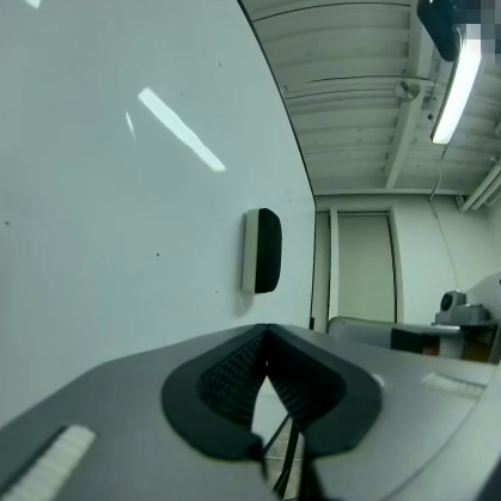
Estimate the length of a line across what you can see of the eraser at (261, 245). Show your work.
Physical size ≈ 10.6 cm
Opposite edges: (260, 294), (263, 208)
Size in pixels = √((263 − 260)² + (294 − 208)²) = 86 px
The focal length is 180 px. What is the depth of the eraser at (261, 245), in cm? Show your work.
Depth = focal length × physical size / size in pixels = 180 × 10.6 / 86 = 22.2 cm
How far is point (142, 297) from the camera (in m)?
0.10
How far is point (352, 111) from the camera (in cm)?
128.1
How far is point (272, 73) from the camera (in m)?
0.33
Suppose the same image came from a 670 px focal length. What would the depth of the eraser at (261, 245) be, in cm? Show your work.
Depth = focal length × physical size / size in pixels = 670 × 10.6 / 86 = 82.6 cm
